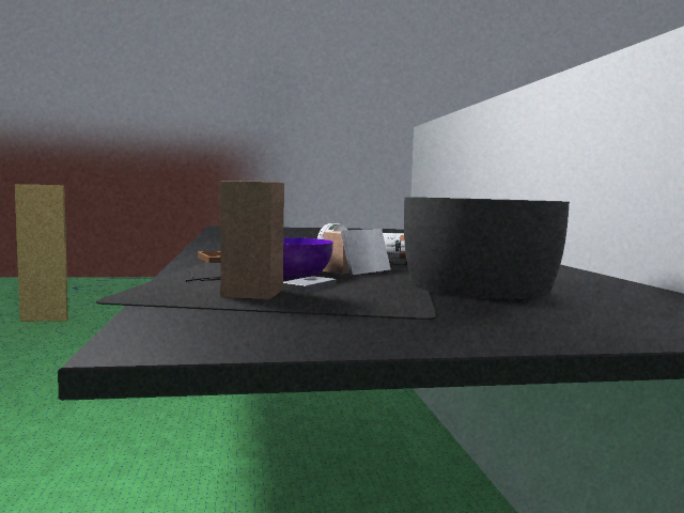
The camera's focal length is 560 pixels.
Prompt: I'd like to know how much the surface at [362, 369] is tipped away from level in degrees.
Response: Roughly 90 deg

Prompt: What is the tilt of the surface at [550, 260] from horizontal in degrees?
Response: Roughly 81 deg

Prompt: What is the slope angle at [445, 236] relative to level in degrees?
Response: Roughly 86 deg

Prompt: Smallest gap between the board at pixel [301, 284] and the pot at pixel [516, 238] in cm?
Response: Roughly 12.0 centimeters

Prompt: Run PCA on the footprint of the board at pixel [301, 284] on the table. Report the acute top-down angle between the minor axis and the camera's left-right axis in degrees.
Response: Roughly 32 deg

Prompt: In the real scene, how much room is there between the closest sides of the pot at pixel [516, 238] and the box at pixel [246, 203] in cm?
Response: Roughly 19.7 centimeters

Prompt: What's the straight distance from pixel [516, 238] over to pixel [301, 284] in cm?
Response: Roughly 31.4 centimeters

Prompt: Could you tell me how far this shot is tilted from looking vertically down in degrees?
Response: Roughly 84 deg

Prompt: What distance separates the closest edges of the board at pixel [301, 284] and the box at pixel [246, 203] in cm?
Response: Roughly 0.8 centimeters

